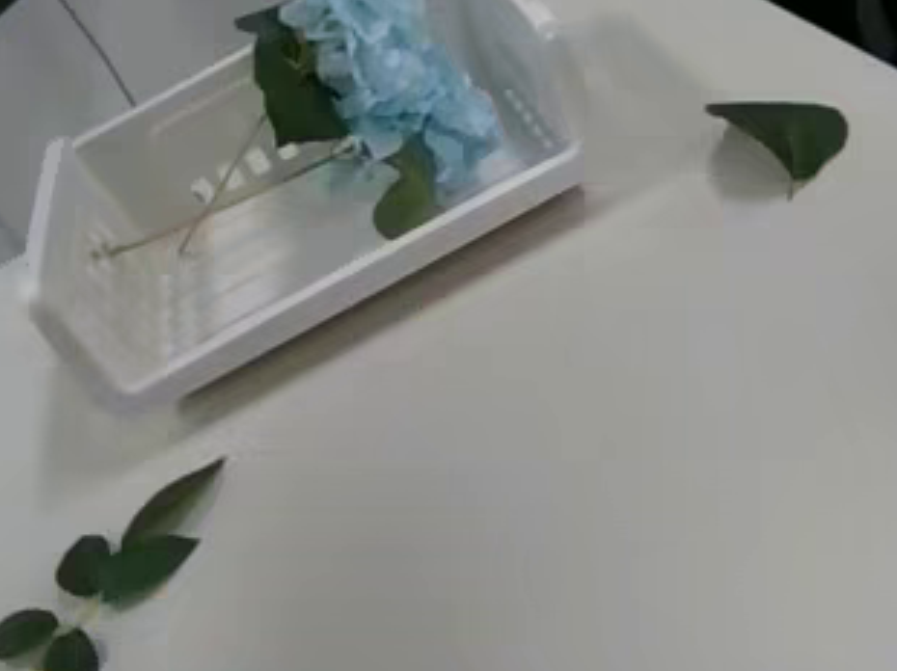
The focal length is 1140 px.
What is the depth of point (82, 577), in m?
0.641
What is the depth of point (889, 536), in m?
0.464
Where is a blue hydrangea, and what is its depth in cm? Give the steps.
Location: (380, 59)
Edges: (325, 84), (427, 22)
Size in the image = √((427 - 325)² + (84 - 22)²) = 119 px
Actual size ≈ 8.5 cm
Distance from the camera = focal length × actual size / size in the image = 1140 × 8.5 / 119 = 81.4 cm
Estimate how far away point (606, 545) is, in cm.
51.8
